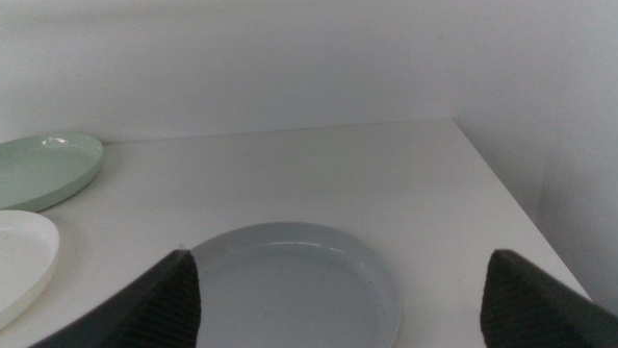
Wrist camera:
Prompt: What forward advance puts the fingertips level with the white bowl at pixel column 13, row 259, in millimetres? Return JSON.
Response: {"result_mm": 262}

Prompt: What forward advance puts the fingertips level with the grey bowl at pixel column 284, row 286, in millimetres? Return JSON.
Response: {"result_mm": 214}

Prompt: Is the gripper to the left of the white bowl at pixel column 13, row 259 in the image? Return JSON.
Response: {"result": false}

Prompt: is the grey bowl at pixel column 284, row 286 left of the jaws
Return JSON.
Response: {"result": true}

